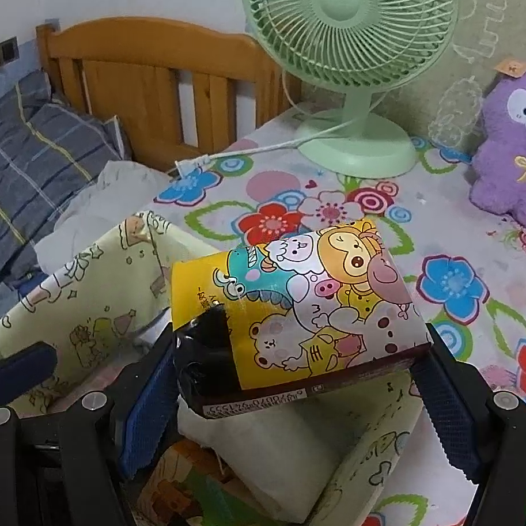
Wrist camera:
Input: Does the yellow cartoon tissue pack @ (320, 313) stretch wider than 2 centimeters?
(A) No
(B) Yes
Output: B
Input: Depth-wise, which is further back, the purple plush toy or the yellow cartoon tissue pack @ (320, 313)?
(A) the yellow cartoon tissue pack
(B) the purple plush toy
Output: B
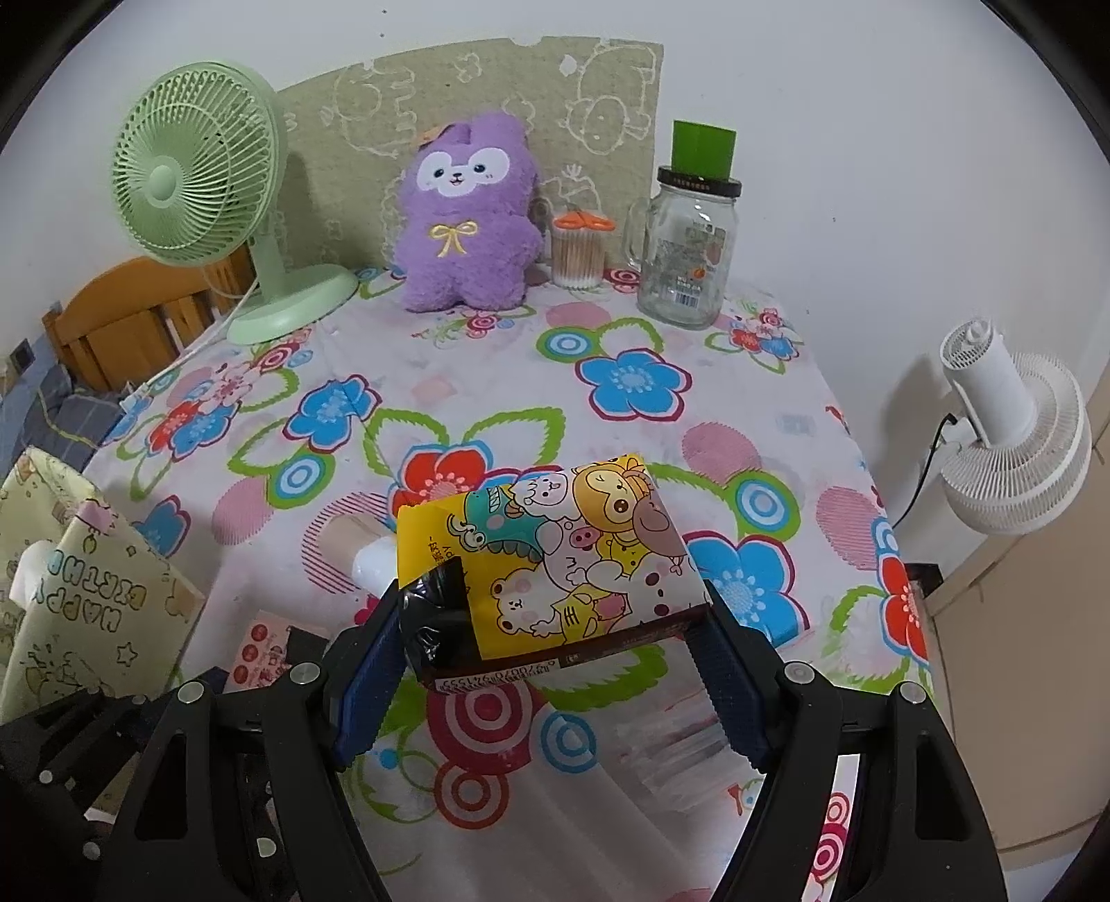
Input: Depth-wise, which is further back, the yellow cartoon tissue pack @ (549, 571) or the green cap?
(A) the green cap
(B) the yellow cartoon tissue pack
Output: A
